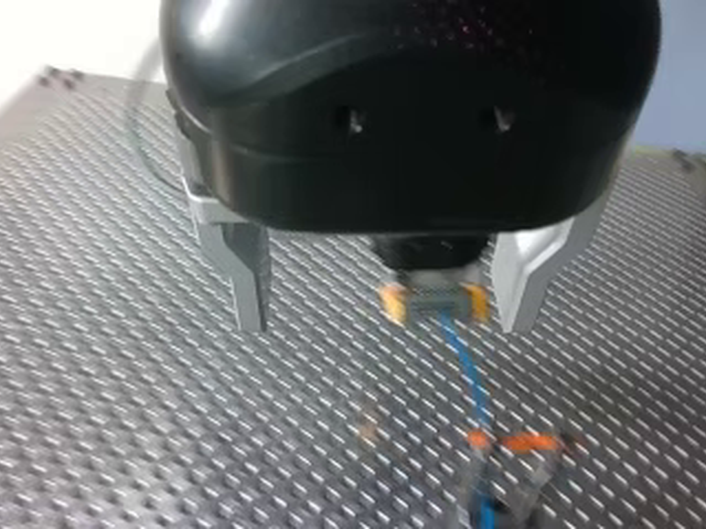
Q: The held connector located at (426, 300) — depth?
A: 428 mm
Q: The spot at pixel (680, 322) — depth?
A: 566 mm
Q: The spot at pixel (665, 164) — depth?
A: 815 mm
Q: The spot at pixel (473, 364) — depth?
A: 496 mm
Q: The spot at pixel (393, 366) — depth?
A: 484 mm
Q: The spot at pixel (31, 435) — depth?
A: 400 mm
